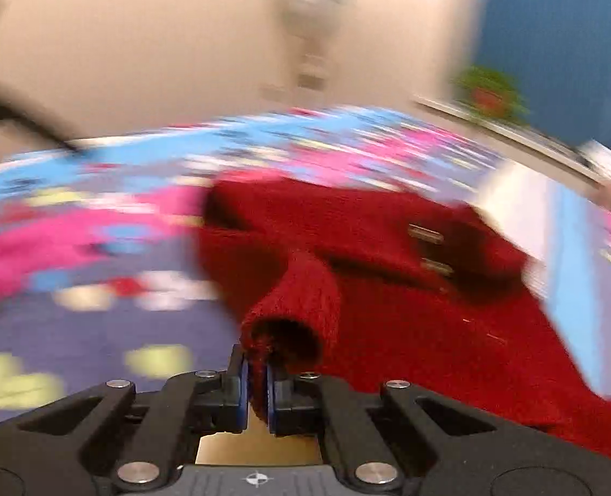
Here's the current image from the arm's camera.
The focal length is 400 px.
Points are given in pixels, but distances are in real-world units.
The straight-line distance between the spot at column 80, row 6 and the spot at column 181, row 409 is 163 centimeters.
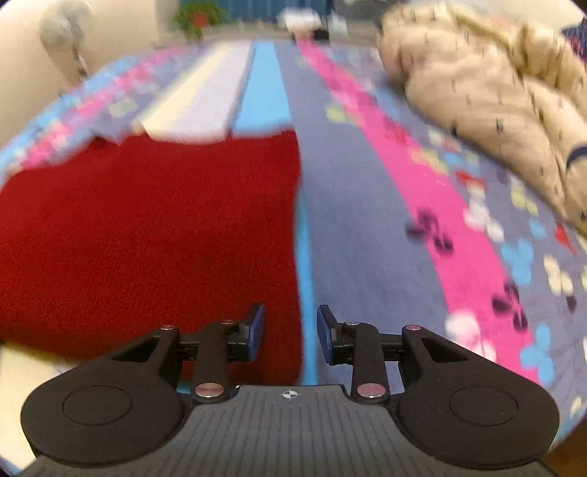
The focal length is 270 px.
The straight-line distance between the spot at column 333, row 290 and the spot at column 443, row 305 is 11 centimeters.
